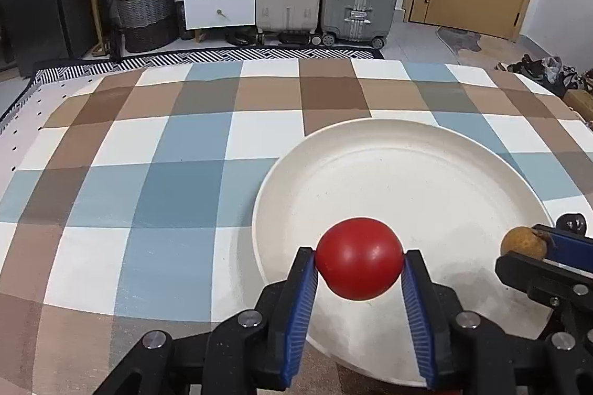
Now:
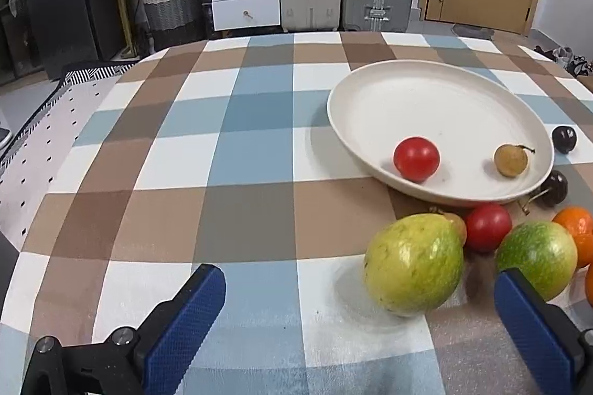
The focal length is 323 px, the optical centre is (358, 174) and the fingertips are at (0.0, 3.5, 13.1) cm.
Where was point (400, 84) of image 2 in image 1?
[365, 153]
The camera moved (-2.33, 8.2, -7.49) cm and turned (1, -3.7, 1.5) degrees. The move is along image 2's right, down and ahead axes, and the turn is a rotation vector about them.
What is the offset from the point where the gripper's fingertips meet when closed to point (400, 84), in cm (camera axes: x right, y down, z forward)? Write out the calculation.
In image 1: (365, 153)
Lens distortion: small
Corrected for the turn = (365, 153) rotated by (-1, 3.7, -1.5) degrees = (385, 158)
Parallax in y = 158 - 84 = 74 px
Pixels from centre = 158 - 174 = -16 px
Depth = (focal length · move down - pixels from centre · move ahead) / parallax = (323 · 8.2 - (-16) · (-7.49)) / 74 = (2648.6 - 119.84) / 74 = 2528.76 / 74 = 34.2 cm
Right of the camera ≈ 4.6 cm
Down from the camera ≈ -9.9 cm
Offset = (right, down, depth) - fingertips = (4.6, -9.9, 34.2) - (0.0, 3.5, 13.1) = (4.6, -13.4, 21.1) cm
Would the fingertips close on that exact spot? no
